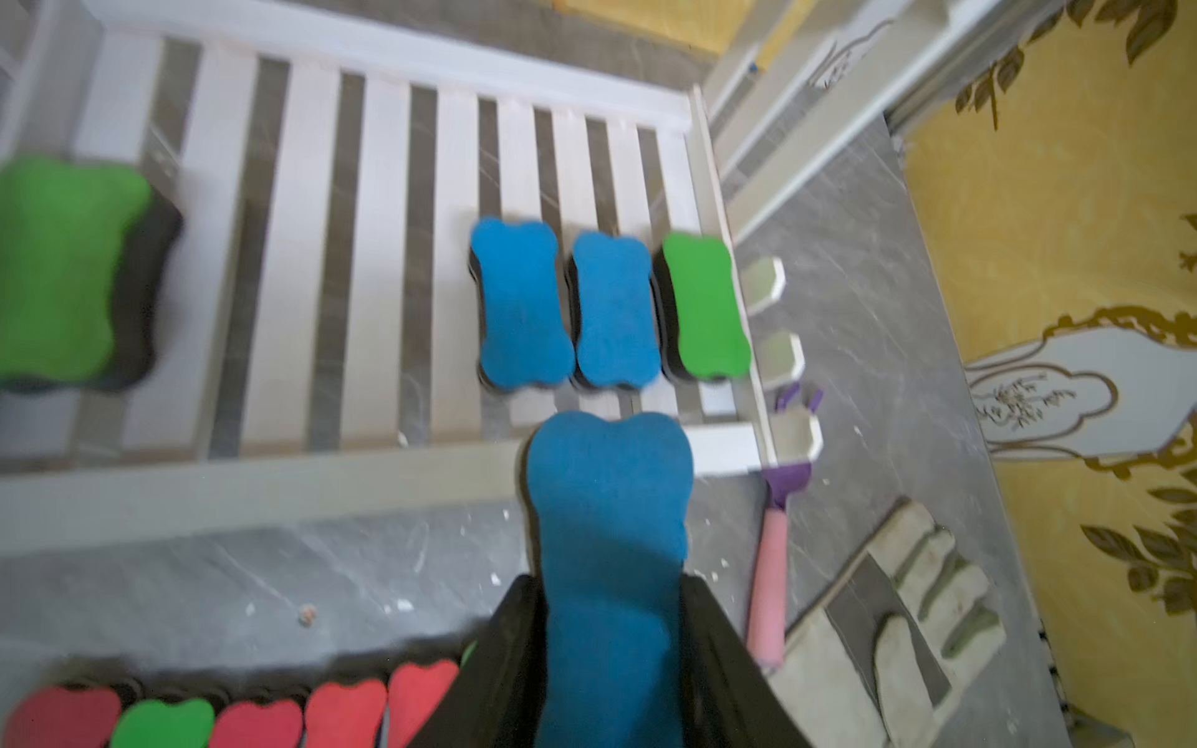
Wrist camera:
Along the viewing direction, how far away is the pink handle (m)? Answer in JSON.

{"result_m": 0.312}

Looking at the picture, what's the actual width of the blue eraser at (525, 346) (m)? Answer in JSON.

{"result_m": 0.032}

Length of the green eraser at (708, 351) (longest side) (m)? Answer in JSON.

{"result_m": 0.071}

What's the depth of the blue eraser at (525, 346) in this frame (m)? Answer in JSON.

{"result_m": 0.170}

